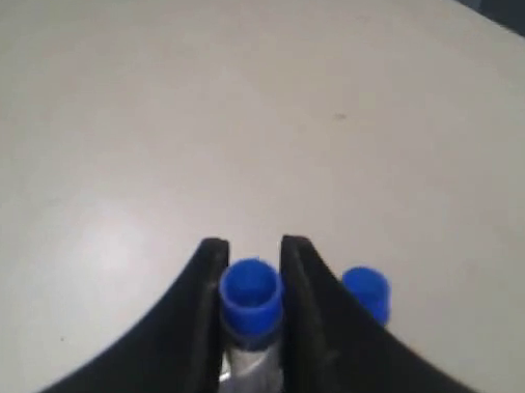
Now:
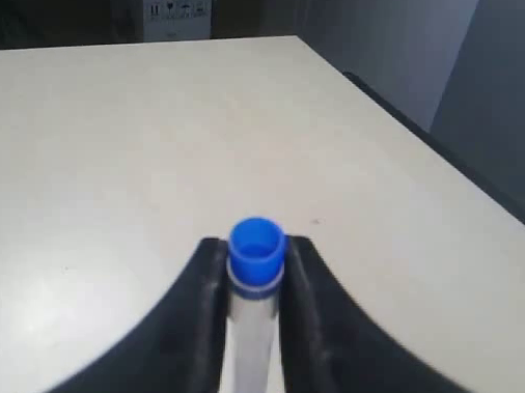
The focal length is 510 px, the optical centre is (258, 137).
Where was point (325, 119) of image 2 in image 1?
[349, 1]
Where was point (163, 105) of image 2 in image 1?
[159, 13]
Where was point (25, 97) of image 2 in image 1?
[4, 28]
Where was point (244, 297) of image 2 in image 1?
moved
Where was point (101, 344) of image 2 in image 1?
[99, 281]
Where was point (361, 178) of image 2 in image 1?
[399, 58]
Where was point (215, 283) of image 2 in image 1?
on the gripper
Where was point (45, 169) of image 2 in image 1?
[28, 98]
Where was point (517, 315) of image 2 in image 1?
out of view
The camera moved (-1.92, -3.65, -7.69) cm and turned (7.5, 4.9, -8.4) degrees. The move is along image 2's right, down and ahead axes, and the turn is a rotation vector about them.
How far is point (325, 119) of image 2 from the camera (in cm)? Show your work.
In image 1: (349, 1)
Lens distortion: small
Corrected for the turn = (349, 1) rotated by (-7.5, -4.9, 8.4) degrees = (316, 82)
Parallax in y = 82 − 119 = -37 px
Pixels from centre = 82 − 137 = -55 px
Depth = (focal length × move down − pixels from centre × move ahead) / parallax = (510 × (-3.65) − (-55) × (-7.69)) / (-37) = (-1861.5 − 422.95) / (-37) = -2284.45 / (-37) = 61.7 cm
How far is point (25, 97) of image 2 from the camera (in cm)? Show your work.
In image 1: (4, 28)
Lens distortion: small
Corrected for the turn = (4, 28) rotated by (-7.5, -4.9, 8.4) degrees = (-31, 53)
Parallax in x = -31 − 25 = -56 px
Pixels from centre = -31 − 258 = -289 px
Depth = (focal length × move right − pixels from centre × move ahead) / parallax = (510 × (-1.92) − (-289) × (-7.69)) / (-56) = (-979.2 − 2222.41) / (-56) = -3201.61 / (-56) = 57.2 cm
